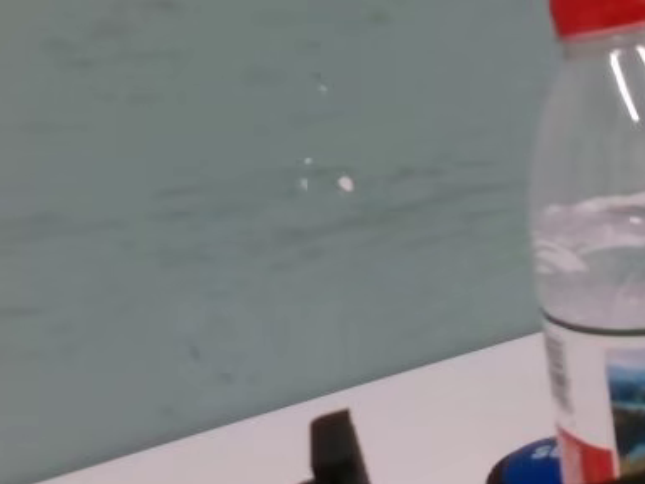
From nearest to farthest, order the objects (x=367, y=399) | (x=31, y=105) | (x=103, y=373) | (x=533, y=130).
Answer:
(x=31, y=105) → (x=103, y=373) → (x=367, y=399) → (x=533, y=130)

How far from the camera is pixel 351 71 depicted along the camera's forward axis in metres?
0.584

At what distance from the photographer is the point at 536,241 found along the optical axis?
0.999 feet

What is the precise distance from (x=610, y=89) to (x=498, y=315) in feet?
1.239

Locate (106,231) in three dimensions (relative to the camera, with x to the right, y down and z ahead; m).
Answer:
(-0.117, -0.006, 0.546)

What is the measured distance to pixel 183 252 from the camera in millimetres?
564

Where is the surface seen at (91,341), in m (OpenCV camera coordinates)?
(-0.126, 0.054, 0.553)

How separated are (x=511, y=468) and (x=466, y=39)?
29.4 centimetres

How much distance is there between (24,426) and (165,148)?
0.546 ft

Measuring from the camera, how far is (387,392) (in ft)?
1.968

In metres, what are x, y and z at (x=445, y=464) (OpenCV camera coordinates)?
(0.061, 0.109, 0.502)

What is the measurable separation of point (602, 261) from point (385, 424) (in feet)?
0.962

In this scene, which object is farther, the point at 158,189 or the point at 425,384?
the point at 425,384

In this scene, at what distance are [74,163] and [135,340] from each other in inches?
4.08

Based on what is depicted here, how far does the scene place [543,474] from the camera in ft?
1.291

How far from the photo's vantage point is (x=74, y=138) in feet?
1.743

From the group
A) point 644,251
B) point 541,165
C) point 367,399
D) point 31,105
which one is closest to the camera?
point 644,251

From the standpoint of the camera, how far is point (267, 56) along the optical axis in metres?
0.563

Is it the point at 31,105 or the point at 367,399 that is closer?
the point at 31,105

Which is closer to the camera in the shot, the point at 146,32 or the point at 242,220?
the point at 146,32

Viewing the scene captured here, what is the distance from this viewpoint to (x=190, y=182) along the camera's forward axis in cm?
55.9

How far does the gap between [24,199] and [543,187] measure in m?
0.317

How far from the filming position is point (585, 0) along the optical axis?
0.281 meters
